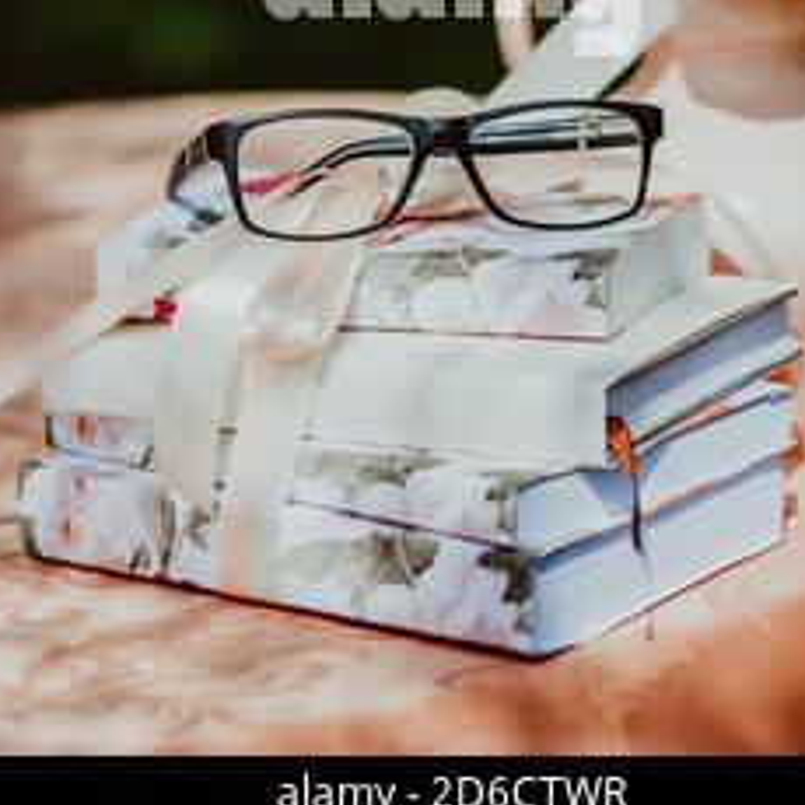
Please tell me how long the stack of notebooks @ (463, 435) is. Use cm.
21.2 cm
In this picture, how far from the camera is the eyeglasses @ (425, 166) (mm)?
1077 mm
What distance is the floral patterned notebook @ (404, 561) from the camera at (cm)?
98.0 cm
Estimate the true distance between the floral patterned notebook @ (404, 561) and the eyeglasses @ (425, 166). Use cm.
14.2 cm
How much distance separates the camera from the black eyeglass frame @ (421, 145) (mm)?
1030 mm
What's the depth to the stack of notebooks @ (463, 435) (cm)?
97.6 cm
